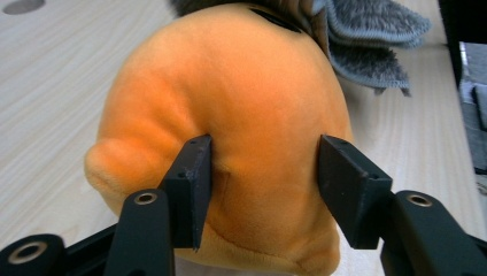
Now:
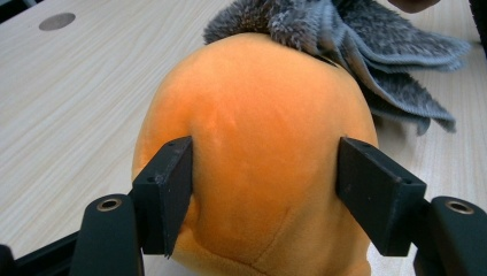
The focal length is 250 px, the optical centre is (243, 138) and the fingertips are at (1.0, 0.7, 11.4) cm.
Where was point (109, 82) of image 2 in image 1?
[85, 68]
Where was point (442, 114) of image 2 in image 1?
[397, 83]
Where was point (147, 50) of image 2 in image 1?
[126, 38]
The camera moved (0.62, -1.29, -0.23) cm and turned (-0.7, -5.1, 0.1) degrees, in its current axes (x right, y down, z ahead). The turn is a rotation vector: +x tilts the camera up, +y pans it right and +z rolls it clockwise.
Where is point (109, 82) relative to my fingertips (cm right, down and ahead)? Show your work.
Same point in image 1: (85, 68)
Lens distortion: small
Without the rotation = (85, 68) rotated by (0.7, 5.1, -0.1) degrees = (114, 69)
Disparity in y = 69 - 82 = -13 px
Pixels from centre = 69 - 138 = -69 px
Depth = (focal length * move down - pixels from centre * move ahead) / disparity = (250 * (-1.29) - (-69) * (-0.23)) / (-13) = (-322.5 - 15.87) / (-13) = -338.37 / (-13) = 26.0 cm
Right of the camera = (x - centre x) * depth / focal length = (109 - 243) * 26.0 / 250 = -13.9 cm
Down from the camera = (y - centre y) * depth / focal length = (82 - 138) * 26.0 / 250 = -5.8 cm
Offset = (right, down, depth) - fingertips = (-13.9, -5.8, 26.0) - (1.0, 0.7, 11.4) = (-14.9, -6.5, 14.6) cm
Between the fingers? no
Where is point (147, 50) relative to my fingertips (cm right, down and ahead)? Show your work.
Same point in image 1: (126, 38)
Lens distortion: small
Without the rotation = (126, 38) rotated by (0.7, 5.1, -0.1) degrees = (151, 38)
Disparity in y = 38 - 50 = -12 px
Pixels from centre = 38 - 138 = -100 px
Depth = (focal length * move down - pixels from centre * move ahead) / disparity = (250 * (-1.29) - (-100) * (-0.23)) / (-12) = (-322.5 - 23) / (-12) = -345.5 / (-12) = 28.8 cm
Right of the camera = (x - centre x) * depth / focal length = (147 - 243) * 28.8 / 250 = -11.1 cm
Down from the camera = (y - centre y) * depth / focal length = (50 - 138) * 28.8 / 250 = -10.1 cm
Offset = (right, down, depth) - fingertips = (-11.1, -10.1, 28.8) - (1.0, 0.7, 11.4) = (-12.1, -10.8, 17.4) cm
Between the fingers? no
